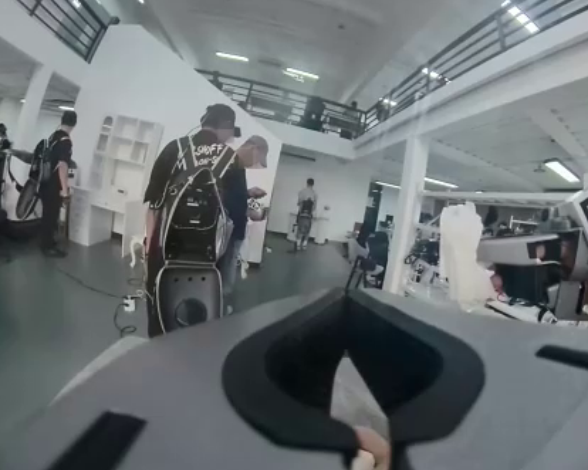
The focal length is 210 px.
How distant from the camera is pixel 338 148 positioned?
15.016ft

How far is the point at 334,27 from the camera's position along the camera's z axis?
3798 mm

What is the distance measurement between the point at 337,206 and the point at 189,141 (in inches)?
165.14

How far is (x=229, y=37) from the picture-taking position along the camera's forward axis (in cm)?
491.3

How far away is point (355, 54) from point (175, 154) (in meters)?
6.13

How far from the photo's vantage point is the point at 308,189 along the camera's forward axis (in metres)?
4.83

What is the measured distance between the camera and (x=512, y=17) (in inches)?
27.84

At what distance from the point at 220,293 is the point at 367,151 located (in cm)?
409.5

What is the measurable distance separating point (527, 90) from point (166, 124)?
430.5cm

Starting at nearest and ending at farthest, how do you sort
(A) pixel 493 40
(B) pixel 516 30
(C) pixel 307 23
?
(B) pixel 516 30, (A) pixel 493 40, (C) pixel 307 23

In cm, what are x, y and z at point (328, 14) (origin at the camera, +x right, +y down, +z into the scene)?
(54.0, -525.6, 344.7)

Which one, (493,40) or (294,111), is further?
(294,111)

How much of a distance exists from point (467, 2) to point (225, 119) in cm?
445.4

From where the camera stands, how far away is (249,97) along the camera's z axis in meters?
4.48

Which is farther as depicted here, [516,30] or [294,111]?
[294,111]

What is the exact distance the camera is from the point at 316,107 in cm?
462.5

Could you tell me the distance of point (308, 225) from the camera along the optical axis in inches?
193.03

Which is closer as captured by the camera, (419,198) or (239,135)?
(239,135)

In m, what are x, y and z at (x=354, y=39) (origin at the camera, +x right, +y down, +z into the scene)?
(1.337, -5.071, 3.944)

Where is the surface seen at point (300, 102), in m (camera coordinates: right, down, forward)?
(0.038, -3.185, 4.601)

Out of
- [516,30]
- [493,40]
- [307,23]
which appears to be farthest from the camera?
[307,23]

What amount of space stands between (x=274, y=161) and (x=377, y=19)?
14.293 feet

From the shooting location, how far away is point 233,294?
8.775ft
